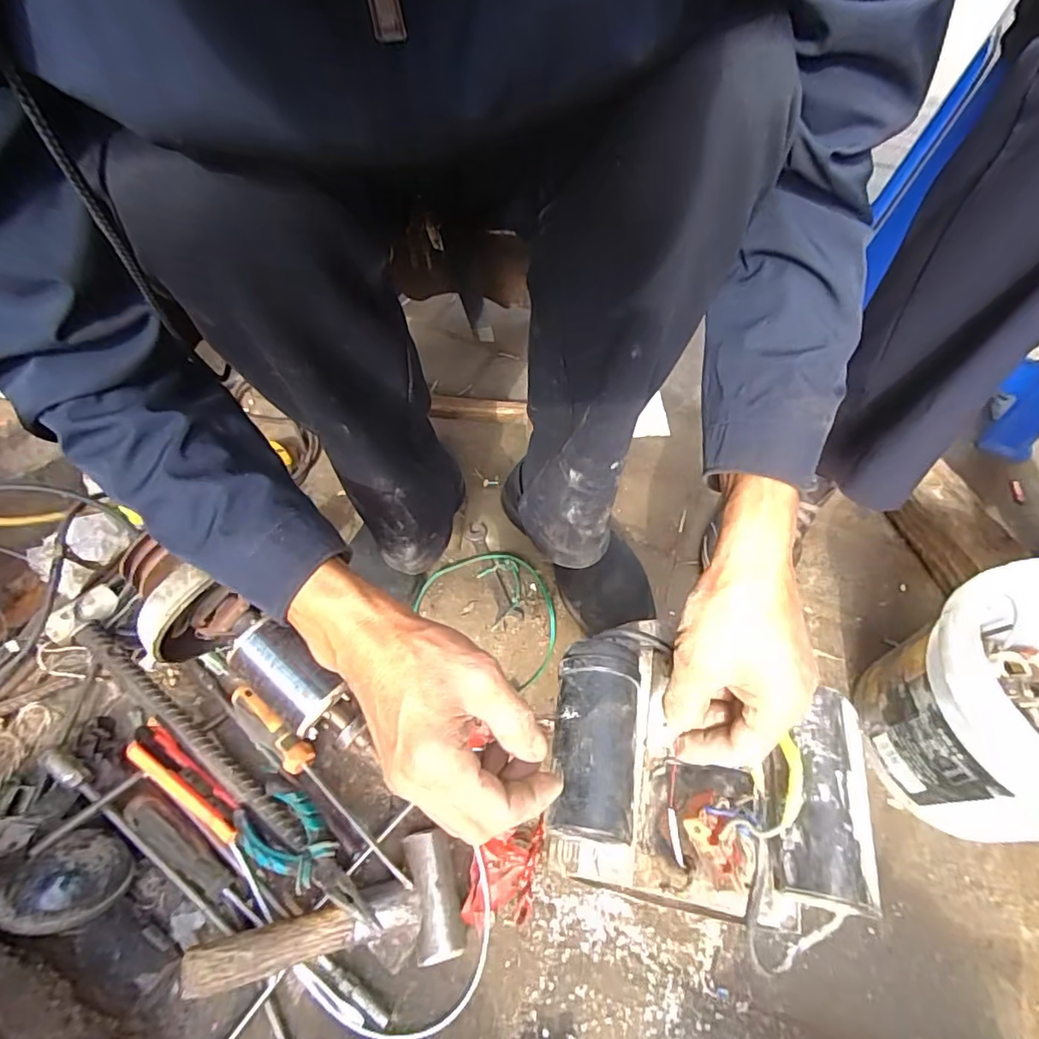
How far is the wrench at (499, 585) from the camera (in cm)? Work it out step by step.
Edges: (478, 520), (510, 615)
True size across the view ≈ 11.8 cm
Size in pixels = sqrt((510 - 478)^2 + (615 - 520)^2) = 100 px
Focal length ≈ 540 px
Distance from the camera = focal length * true size / size in pixels = 540 * 11.8 / 100 = 63.7 cm
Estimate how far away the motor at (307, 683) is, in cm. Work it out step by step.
Edges: (243, 631), (372, 760)
True size across the view ≈ 17.1 cm
Size in pixels = sqrt((372 - 243)^2 + (760 - 631)^2) = 182 px
Distance from the camera = focal length * true size / size in pixels = 540 * 17.1 / 182 = 50.7 cm
